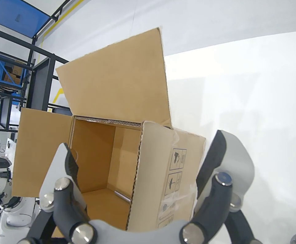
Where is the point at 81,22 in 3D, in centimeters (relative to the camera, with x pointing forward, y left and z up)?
(224.0, 104.5, 152.3)

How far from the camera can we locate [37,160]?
0.358 metres

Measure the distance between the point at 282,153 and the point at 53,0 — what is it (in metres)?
3.617

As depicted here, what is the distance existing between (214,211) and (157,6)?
1.722m

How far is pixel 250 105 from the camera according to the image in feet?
0.961

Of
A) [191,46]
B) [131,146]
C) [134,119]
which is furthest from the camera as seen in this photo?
[191,46]

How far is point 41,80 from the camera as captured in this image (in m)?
0.799

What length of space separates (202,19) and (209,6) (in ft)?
0.335

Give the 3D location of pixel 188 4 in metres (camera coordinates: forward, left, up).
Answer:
(1.190, -0.319, 0.946)

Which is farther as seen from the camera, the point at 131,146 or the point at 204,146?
the point at 131,146

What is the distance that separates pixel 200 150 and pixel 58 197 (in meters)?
0.278

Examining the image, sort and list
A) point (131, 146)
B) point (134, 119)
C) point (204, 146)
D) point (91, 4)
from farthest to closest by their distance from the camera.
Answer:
1. point (91, 4)
2. point (131, 146)
3. point (204, 146)
4. point (134, 119)

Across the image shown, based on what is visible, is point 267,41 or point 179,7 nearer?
point 267,41

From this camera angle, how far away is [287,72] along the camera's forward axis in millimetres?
264

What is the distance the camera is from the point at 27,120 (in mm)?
339

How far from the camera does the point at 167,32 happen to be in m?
1.264

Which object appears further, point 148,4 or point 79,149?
point 148,4

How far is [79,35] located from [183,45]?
1821 millimetres

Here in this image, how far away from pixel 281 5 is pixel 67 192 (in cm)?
130.3

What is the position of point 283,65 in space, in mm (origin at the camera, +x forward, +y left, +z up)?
(270, -249, 103)

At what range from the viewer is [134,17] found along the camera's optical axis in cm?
155.0

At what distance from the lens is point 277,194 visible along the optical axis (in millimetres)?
247

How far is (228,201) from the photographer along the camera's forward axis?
6.7 cm
